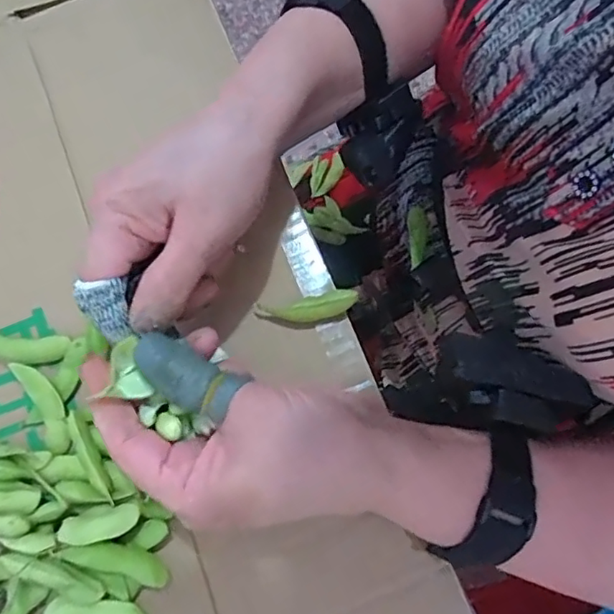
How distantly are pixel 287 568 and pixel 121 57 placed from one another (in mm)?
314

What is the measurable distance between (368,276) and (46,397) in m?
0.335

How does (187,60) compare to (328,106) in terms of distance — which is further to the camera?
(187,60)

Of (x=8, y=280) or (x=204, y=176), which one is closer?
(x=204, y=176)

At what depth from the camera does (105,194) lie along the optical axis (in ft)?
0.800

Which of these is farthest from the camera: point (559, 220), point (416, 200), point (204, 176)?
point (416, 200)

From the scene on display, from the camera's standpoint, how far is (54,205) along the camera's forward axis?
0.335 meters

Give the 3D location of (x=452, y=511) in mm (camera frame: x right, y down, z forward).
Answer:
(62, 87, 241)

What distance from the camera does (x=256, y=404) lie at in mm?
227

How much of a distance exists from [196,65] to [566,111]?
0.721 feet

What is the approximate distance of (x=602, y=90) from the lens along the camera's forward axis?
225 mm

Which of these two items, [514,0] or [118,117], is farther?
[118,117]

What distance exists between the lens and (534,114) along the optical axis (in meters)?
0.255

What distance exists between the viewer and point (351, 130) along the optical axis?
32.9 centimetres

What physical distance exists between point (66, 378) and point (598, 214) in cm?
27.0

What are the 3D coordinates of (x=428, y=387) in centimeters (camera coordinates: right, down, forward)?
(11.1, 7.4, 51.6)

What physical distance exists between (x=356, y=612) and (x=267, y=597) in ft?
0.144

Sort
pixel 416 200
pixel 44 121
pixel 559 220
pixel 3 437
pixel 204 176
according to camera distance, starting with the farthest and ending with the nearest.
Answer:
pixel 416 200 > pixel 44 121 > pixel 3 437 > pixel 559 220 > pixel 204 176

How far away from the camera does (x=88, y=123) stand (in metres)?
0.346

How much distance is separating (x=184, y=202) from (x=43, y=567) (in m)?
0.174

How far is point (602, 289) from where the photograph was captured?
246mm

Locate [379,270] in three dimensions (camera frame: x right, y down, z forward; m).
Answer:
(0.069, -0.036, 0.544)

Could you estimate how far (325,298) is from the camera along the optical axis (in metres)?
0.299
